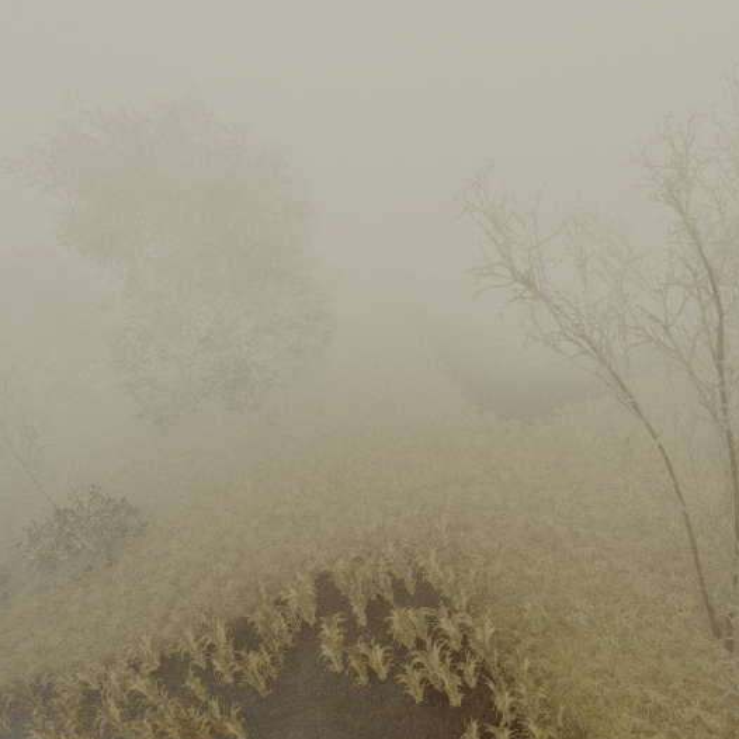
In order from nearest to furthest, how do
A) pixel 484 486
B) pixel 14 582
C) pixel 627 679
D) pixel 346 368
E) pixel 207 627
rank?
pixel 627 679
pixel 207 627
pixel 484 486
pixel 14 582
pixel 346 368

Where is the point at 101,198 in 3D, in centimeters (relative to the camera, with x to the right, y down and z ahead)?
(-1251, -790, 2151)

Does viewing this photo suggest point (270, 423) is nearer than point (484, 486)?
No

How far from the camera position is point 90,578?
18.7m

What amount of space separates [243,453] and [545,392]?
56.9 feet

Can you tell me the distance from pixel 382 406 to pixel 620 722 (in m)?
18.4

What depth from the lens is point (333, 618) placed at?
12858 mm

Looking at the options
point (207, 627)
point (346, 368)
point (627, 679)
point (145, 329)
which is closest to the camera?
point (627, 679)

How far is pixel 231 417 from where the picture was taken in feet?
102

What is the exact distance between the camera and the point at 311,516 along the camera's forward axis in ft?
62.7

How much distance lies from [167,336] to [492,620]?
22903 millimetres

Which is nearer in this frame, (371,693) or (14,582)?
(371,693)

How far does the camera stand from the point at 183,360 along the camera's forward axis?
25469 millimetres

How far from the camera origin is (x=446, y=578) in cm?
1382

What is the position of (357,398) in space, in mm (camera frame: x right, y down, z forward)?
(-747, 1898, 28286)

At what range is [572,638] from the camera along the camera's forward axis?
11.9 metres

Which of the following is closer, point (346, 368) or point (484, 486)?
point (484, 486)

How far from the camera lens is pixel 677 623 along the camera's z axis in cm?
1118

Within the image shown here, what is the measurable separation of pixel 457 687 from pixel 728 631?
21.4 feet

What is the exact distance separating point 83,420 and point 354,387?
82.1ft

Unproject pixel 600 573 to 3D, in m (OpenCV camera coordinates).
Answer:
(6.98, 6.20, 13.25)

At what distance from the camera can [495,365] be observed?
28.9 m
